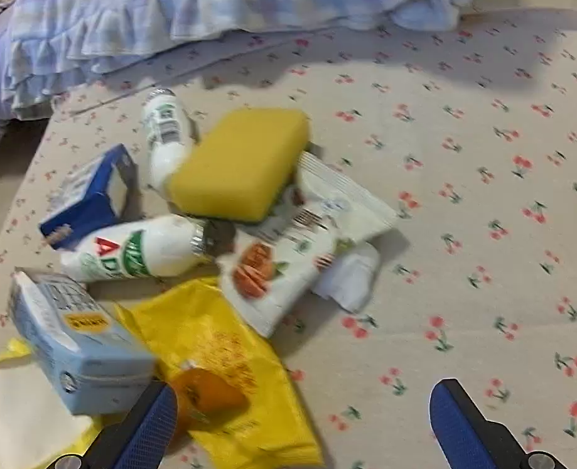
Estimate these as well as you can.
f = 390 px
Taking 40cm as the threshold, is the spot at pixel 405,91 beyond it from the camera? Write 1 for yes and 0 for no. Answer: 0
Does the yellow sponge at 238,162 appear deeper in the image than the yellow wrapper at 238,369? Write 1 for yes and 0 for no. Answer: 1
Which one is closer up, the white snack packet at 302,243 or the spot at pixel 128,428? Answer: The spot at pixel 128,428
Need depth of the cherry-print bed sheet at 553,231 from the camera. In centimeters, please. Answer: 19cm
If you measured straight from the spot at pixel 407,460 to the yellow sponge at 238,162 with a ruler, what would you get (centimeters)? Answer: 18cm
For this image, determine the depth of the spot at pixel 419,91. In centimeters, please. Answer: 27cm
